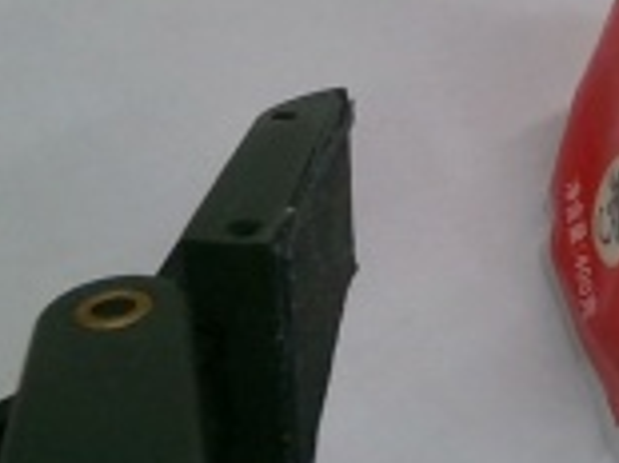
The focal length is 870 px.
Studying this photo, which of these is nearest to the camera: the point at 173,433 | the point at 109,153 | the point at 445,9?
the point at 173,433

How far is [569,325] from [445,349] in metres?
0.031

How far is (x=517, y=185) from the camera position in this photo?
212mm

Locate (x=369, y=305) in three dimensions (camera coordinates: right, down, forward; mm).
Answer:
(14, 16, 196)

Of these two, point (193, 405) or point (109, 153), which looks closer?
point (193, 405)

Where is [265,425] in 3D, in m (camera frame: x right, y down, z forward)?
(-0.004, 0.018, 0.084)

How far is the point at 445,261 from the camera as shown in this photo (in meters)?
0.202

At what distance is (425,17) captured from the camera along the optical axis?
230mm

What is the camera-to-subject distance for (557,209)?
0.646 feet

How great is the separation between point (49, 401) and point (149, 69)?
0.511ft

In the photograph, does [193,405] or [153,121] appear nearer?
[193,405]

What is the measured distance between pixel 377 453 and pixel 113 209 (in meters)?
0.077

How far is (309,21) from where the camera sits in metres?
0.225

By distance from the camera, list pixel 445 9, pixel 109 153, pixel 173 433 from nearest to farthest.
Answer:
1. pixel 173 433
2. pixel 109 153
3. pixel 445 9

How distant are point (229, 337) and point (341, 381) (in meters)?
0.110

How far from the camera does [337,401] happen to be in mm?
187

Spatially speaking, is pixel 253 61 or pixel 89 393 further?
pixel 253 61

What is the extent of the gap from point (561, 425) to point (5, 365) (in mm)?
115

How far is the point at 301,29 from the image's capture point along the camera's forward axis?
0.223 m

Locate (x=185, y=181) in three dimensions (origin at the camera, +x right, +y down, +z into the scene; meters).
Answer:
(-0.027, -0.012, 0.204)

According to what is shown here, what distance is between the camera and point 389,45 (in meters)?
0.225

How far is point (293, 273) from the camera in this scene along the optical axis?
0.082 meters

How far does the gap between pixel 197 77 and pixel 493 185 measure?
7.7cm
